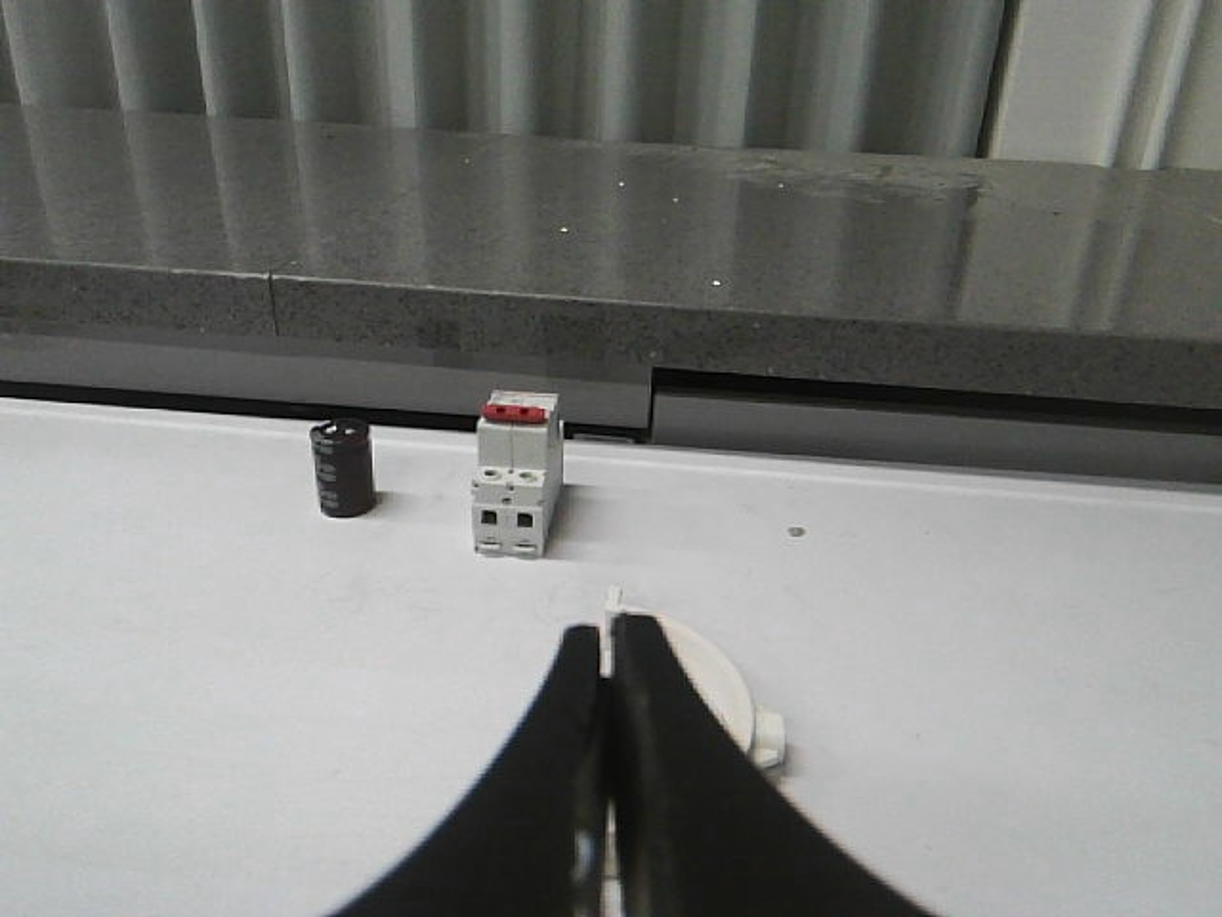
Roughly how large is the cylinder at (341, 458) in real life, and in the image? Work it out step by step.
Actual size ≈ 5.3 cm
Edges: (338, 419), (347, 516)
Apparent size = √((347 − 338)² + (516 − 419)²) = 97 px
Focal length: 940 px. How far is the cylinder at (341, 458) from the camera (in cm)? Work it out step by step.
Distance = focal length × actual size ÷ apparent size = 940 × 5.3 ÷ 97 = 51.4 cm
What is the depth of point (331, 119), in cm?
116.1
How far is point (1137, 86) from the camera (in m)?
1.067
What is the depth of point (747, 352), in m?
0.559
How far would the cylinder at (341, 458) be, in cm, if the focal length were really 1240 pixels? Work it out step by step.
Distance = focal length × actual size ÷ apparent size = 1240 × 5.3 ÷ 97 = 67.8 cm
